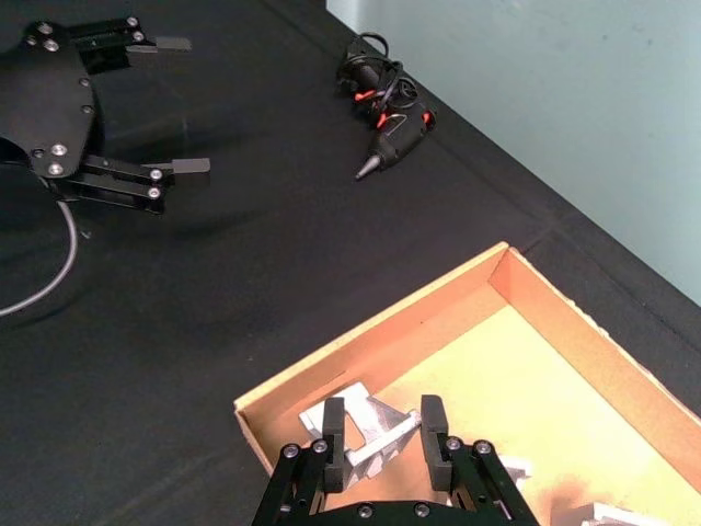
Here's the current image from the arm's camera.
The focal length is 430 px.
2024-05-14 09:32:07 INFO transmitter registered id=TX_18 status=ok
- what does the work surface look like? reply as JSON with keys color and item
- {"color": "black", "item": "work surface"}
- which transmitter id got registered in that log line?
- The registered transmitter id is TX_18.
- point [627, 484] vs point [23, 202], which is further away
- point [23, 202]
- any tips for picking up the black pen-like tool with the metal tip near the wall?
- Grip it by the black body rather than the metal tip, and watch that the coiled cable doesn't snag.
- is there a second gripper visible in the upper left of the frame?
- Yes, there's another black gripper at the upper left.
